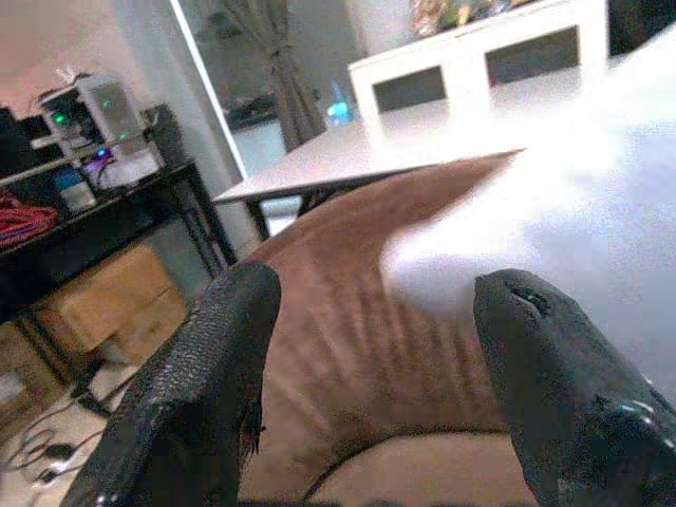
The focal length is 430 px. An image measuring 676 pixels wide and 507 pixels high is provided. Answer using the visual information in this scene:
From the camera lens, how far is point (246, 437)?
7.4 centimetres

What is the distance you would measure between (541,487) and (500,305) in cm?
3.2

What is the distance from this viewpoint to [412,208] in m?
0.646

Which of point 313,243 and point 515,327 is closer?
point 515,327

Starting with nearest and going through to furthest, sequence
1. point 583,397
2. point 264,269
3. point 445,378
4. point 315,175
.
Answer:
point 583,397
point 264,269
point 445,378
point 315,175

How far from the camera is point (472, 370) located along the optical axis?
1.999ft

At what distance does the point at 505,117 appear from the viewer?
867 mm

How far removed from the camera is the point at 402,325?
631mm

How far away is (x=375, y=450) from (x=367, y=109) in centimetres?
109.4

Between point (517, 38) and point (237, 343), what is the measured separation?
4.323 ft

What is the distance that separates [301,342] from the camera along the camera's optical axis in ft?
2.083

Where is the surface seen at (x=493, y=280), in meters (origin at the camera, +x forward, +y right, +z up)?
(0.093, 0.033, -0.006)

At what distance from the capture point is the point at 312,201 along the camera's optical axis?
1.026m

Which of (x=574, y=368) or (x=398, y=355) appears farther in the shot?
(x=398, y=355)

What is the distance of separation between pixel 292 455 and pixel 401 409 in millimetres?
177

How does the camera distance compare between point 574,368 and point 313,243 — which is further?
point 313,243

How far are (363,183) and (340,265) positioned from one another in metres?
0.226

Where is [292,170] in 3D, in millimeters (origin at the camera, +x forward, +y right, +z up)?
(1037, -121, 198)

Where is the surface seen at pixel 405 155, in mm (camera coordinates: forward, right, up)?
(849, 124, 192)

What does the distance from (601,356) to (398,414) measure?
64.5 centimetres

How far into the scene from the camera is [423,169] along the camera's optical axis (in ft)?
2.477

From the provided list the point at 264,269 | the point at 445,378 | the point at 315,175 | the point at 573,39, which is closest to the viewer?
the point at 264,269

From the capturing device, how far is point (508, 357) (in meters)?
0.083
